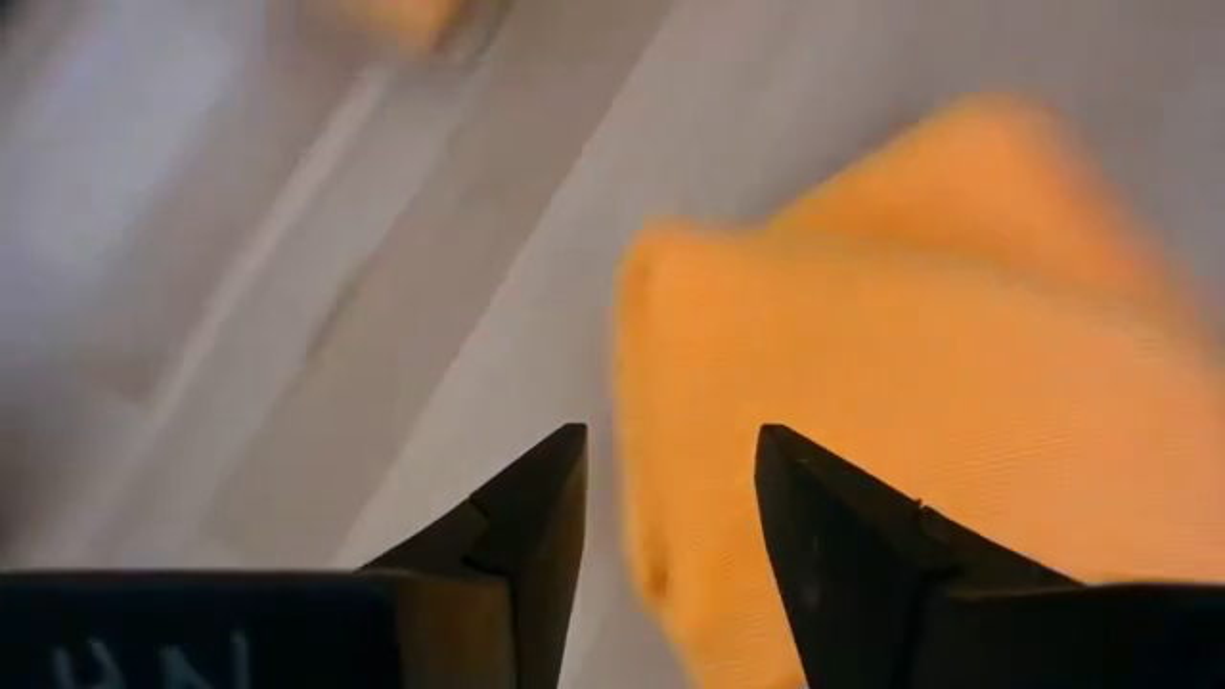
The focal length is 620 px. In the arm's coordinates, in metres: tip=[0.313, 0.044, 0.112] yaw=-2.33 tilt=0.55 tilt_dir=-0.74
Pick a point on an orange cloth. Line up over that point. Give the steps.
Orange cloth: pixel (942, 322)
Where the gripper would land: (654, 469)
Offset right in the picture ~ 0.091 m
Offset up in the picture ~ 0.044 m
Picture right, in the arm's axes = (cos(yaw), sin(yaw)) = (cos(-2.33), sin(-2.33)) = (-0.688, -0.725)
Picture up, in the arm's axes = (-sin(yaw), cos(yaw)) = (0.725, -0.688)
Move = offset right * picture right + offset up * picture up = 0.091 * (-0.688, -0.725) + 0.044 * (0.725, -0.688) = (-0.031, -0.096) m
Goal = tip + move = (0.313, 0.044) + (-0.031, -0.096) = (0.282, -0.052) m
Length of the move = sqrt((-0.031)**2 + (-0.096)**2) = 0.101 m
Lined up to begin with (within 0.02 m)? 0.101 >= 0.02, so no
